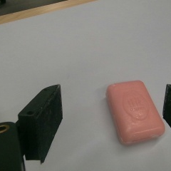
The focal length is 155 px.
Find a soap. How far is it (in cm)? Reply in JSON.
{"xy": [133, 110], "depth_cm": 18.2}
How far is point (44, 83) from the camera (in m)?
0.233
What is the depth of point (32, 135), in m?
0.067
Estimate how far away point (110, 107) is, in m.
0.197
